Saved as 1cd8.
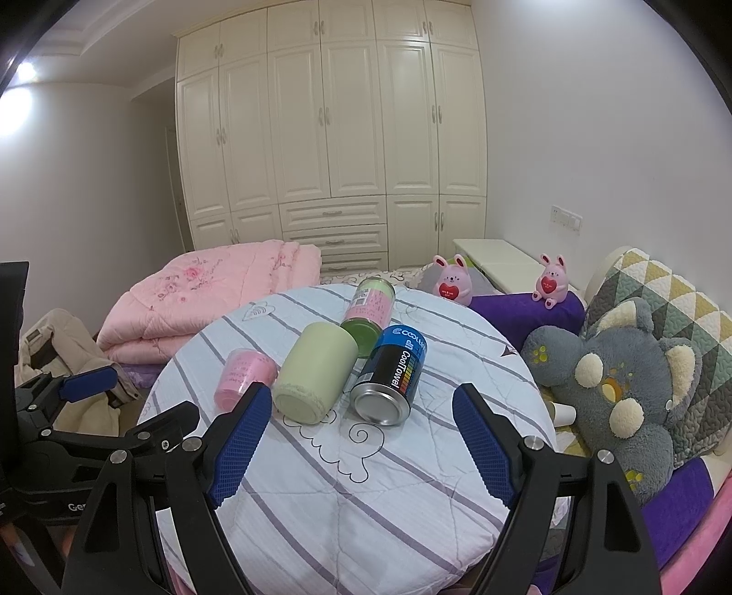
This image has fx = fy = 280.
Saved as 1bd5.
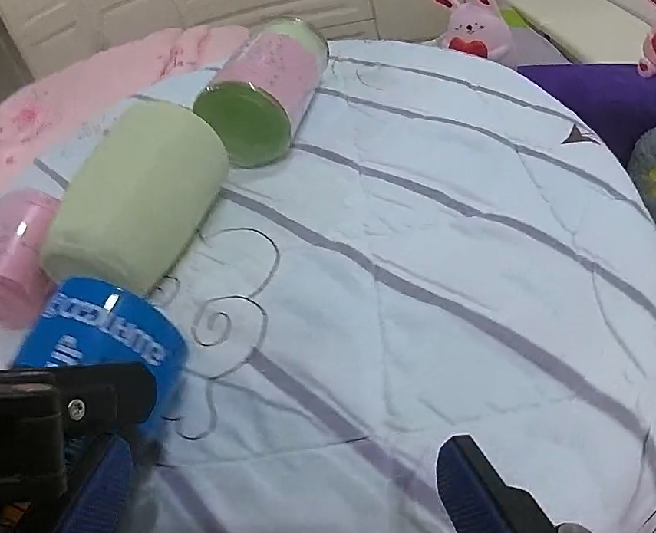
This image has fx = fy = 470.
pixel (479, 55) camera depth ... 2 ft
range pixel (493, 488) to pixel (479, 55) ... 2 ft
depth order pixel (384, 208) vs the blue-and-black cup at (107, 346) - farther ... pixel (384, 208)
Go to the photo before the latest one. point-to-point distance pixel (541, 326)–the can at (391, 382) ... 2 ft
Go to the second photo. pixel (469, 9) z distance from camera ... 2 ft
